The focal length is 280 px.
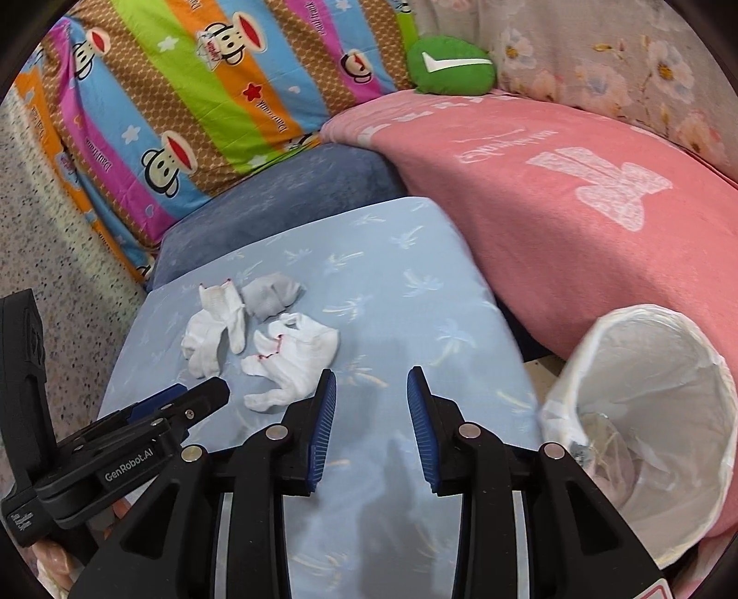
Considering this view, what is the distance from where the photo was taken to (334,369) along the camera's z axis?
0.272 m

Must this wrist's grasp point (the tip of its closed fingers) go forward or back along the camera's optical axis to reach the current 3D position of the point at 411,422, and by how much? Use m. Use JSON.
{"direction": "forward", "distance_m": 0.088}

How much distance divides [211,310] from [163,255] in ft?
1.700

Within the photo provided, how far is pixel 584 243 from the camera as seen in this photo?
0.871 feet

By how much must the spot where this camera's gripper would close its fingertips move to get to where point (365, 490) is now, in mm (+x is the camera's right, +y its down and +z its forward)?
(-6, 103, 59)

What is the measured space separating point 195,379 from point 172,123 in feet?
2.698

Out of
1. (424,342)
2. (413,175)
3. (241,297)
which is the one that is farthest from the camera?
(413,175)

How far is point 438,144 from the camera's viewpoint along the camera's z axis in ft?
1.554

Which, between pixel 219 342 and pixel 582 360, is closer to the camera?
pixel 582 360

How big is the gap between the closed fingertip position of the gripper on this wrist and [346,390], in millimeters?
131

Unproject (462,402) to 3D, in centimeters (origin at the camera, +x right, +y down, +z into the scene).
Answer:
(7.4, 7.5, 21.6)

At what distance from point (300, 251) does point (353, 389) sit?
9.97 inches

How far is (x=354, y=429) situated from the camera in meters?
0.226

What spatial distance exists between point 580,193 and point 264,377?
45.2 cm

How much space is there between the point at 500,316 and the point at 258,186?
812mm

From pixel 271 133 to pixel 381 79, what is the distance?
47.4cm

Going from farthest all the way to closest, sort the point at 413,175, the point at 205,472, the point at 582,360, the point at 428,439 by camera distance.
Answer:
the point at 413,175
the point at 582,360
the point at 428,439
the point at 205,472

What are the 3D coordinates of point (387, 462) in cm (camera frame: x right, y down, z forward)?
(1.2, 11.9, 20.0)

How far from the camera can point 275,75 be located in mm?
650

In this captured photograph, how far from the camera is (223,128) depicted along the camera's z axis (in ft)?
2.265

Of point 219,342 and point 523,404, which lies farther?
point 219,342

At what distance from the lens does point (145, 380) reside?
341 mm

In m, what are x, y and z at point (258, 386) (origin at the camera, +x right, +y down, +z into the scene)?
(-0.119, 0.081, 0.281)

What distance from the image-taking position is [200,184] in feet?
2.541

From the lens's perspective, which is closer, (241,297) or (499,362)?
(499,362)

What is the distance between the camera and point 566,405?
0.168m

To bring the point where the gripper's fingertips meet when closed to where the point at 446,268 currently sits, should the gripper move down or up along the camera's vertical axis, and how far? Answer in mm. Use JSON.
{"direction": "up", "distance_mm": 84}
